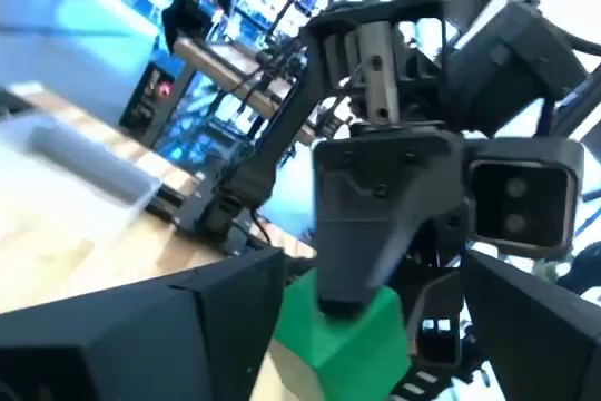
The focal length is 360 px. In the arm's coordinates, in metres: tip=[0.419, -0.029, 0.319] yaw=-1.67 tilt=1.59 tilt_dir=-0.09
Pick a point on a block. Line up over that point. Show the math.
Block: pixel (346, 333)
Where the gripper would land: (371, 266)
Error right in the picture: about -0.001 m
Error up in the picture: about -0.019 m
Picture right, in the arm's axes = (cos(yaw), sin(yaw)) = (cos(-1.67), sin(-1.67)) = (-0.099, -0.995)
Picture up, in the arm's axes = (-sin(yaw), cos(yaw)) = (0.995, -0.099)
Move = error right * picture right + error up * picture up = -0.001 * (-0.099, -0.995) + (-0.019) * (0.995, -0.099) = (-0.019, 0.003) m
Target = tip + move = (0.419, -0.029) + (-0.019, 0.003) = (0.400, -0.026) m
Distance to move = sqrt((-0.019)^2 + 0.003^2) = 0.019 m
Already lined up (within 0.02 m)? 0.019 < 0.02, so yes
